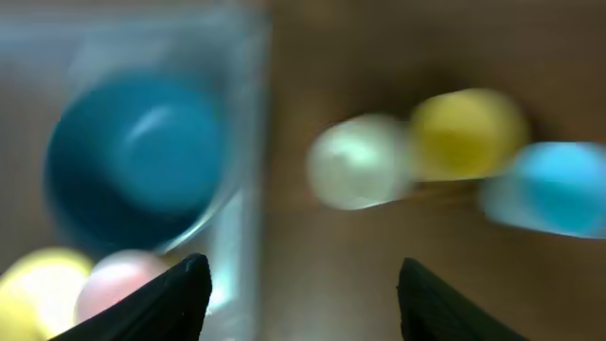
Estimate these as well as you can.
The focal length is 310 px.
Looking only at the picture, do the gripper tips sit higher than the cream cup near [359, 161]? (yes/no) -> No
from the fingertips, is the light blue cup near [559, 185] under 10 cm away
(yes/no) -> No
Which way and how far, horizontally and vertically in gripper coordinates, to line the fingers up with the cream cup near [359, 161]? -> Right: 5.2 cm, down: 3.7 cm
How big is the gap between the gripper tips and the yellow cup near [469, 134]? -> Approx. 23.9 cm
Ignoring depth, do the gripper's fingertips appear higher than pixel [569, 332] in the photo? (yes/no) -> Yes
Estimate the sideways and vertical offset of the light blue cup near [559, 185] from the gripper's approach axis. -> Right: 21.5 cm, down: 4.6 cm
